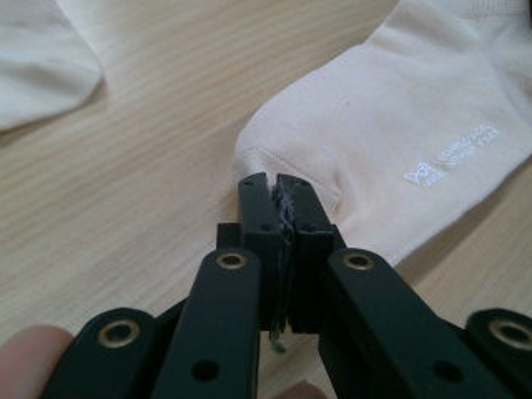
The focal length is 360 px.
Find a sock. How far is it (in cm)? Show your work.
Location: (408, 125)
Opposite edges: (359, 46), (475, 201)
Size in the image = sqrt((475 - 359)**2 + (201 - 46)**2) = 194 px
Real size ~ 8.6 cm
Depth = focal length * real size / size in the image = 360 * 8.6 / 194 = 16.0 cm
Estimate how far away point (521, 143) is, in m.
0.163
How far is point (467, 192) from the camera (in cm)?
14.0
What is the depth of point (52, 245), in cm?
12.2
